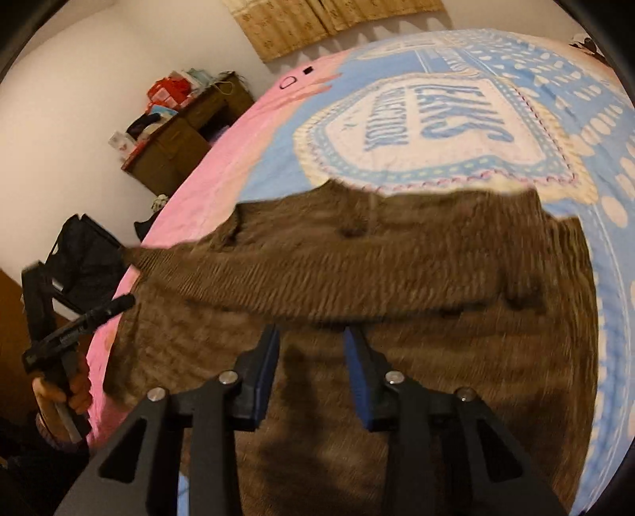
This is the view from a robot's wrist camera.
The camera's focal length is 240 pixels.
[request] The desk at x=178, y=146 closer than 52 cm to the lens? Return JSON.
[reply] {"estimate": false}
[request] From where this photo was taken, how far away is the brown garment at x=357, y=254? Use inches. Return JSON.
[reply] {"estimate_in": 5.1}
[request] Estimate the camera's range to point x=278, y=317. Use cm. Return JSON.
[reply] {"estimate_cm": 14.2}
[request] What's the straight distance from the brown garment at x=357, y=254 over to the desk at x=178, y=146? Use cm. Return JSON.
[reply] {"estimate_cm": 167.9}
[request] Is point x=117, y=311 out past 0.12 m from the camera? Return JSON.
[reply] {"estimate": true}
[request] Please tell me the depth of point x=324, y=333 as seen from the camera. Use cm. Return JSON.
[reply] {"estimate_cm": 13.1}
